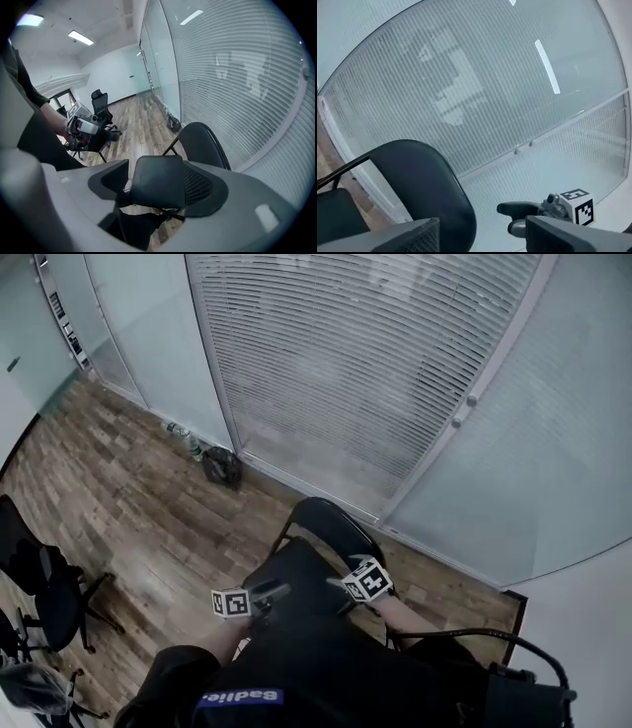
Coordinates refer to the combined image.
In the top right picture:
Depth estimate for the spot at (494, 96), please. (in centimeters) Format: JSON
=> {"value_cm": 72.3}
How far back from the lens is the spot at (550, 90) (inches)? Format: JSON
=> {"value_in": 28.5}
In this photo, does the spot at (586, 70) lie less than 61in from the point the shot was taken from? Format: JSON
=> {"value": true}
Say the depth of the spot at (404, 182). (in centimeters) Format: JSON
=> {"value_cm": 31.7}
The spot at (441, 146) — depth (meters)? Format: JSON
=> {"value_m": 0.738}
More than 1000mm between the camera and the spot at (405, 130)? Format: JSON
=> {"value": false}
